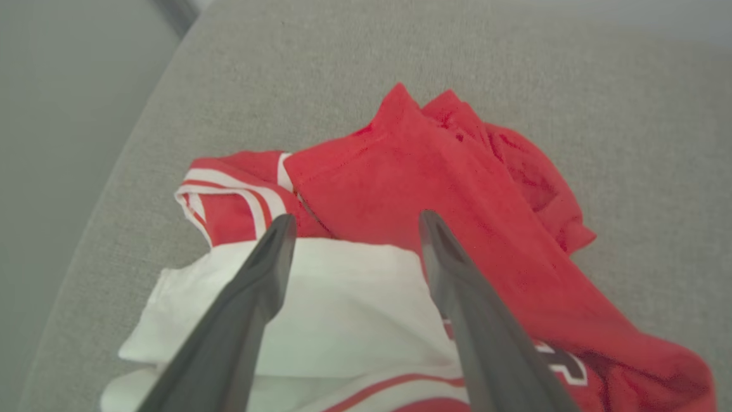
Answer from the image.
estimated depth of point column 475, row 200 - 0.160 metres.
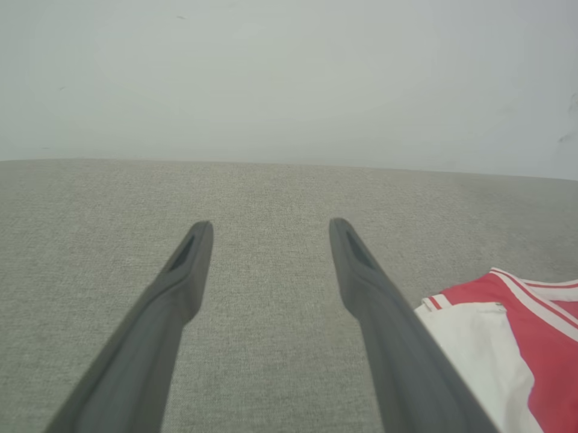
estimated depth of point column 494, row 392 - 0.179 metres.
